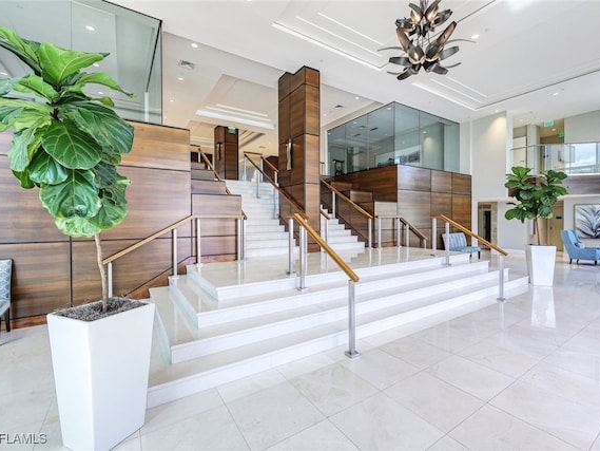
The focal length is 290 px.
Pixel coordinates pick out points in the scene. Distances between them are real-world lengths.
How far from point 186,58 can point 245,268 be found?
509 cm

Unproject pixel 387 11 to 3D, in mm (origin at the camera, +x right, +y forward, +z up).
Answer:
(1562, 4999, 3795)

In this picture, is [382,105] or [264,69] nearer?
[264,69]

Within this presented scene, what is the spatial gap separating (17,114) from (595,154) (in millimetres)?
13758

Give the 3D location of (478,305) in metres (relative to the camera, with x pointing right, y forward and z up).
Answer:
(2.88, 4.48, -1.29)

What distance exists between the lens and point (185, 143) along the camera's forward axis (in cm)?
491

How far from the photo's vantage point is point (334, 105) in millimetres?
9499

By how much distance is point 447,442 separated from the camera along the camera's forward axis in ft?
5.83

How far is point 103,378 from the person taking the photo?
1756 millimetres

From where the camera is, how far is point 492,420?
76.6 inches

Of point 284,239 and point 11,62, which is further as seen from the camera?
point 284,239

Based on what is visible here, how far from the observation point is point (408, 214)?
866 cm

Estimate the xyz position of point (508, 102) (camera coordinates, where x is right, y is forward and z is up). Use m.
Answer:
(6.79, 8.99, 3.97)

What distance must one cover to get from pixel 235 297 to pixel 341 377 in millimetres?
1545

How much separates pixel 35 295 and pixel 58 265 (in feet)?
1.42

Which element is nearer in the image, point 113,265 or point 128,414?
point 128,414

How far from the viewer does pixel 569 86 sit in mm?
7669

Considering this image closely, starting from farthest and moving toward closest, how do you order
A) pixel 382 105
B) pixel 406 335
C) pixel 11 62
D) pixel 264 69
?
pixel 382 105 > pixel 264 69 > pixel 11 62 > pixel 406 335

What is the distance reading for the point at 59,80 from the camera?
1627mm

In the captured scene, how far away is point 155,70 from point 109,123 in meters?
4.31

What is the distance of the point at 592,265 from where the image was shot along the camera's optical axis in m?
8.69

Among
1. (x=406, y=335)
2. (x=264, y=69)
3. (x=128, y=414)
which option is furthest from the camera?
(x=264, y=69)

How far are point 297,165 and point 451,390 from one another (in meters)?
5.31
